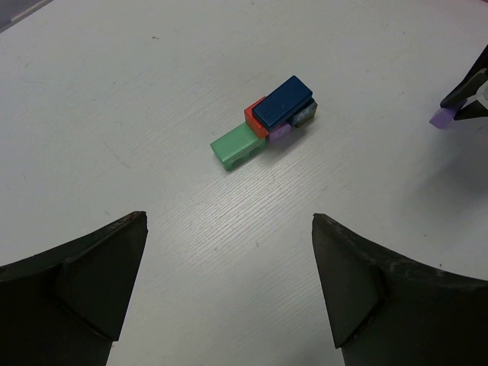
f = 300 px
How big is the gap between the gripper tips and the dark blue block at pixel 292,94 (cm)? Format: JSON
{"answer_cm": 20.4}
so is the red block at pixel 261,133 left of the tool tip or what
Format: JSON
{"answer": false}
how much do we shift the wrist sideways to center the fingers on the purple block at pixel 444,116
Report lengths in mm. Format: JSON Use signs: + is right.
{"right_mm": 242}
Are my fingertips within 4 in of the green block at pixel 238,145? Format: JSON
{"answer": false}
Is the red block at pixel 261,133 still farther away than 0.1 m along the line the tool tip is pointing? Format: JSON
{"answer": true}
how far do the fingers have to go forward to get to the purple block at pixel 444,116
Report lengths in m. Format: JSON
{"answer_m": 0.198}
